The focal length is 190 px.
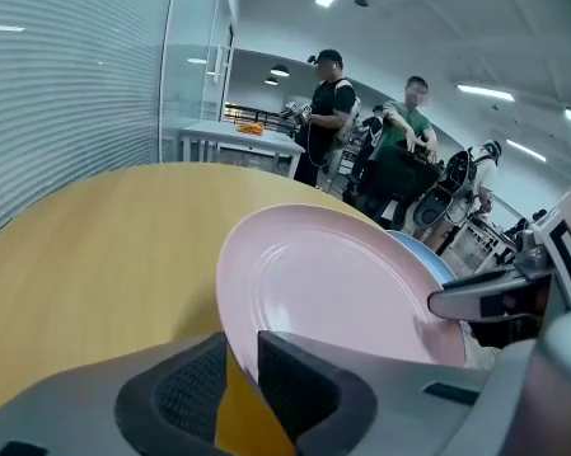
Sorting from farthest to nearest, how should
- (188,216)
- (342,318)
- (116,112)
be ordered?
(116,112) > (188,216) > (342,318)

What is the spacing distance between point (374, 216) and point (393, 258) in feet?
5.01

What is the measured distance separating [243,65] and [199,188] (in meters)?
5.51

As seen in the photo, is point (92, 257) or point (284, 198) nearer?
point (92, 257)

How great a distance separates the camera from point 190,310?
20.9 centimetres

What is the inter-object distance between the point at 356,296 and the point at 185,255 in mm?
254

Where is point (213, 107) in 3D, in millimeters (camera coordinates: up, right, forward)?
(1908, -1036, 2589)

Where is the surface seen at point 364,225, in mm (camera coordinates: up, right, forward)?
(3, 90, 220)

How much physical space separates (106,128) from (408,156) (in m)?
1.77

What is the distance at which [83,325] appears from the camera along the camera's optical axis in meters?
0.13

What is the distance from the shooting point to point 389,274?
0.20 m

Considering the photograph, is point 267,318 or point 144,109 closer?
point 267,318

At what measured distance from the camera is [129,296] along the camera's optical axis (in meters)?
0.19

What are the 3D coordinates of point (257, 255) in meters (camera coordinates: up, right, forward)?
(-0.023, -0.023, 0.156)

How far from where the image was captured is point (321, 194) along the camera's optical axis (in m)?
0.71

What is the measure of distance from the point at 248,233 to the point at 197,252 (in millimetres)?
184

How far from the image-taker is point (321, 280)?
0.17 meters

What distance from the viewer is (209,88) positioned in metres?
2.05

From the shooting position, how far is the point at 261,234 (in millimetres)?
167

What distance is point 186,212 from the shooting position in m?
0.38

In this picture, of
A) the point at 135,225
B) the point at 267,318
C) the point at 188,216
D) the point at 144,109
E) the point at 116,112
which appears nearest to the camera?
the point at 267,318

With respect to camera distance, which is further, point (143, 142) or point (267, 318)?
point (143, 142)

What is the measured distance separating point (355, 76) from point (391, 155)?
14.185 feet
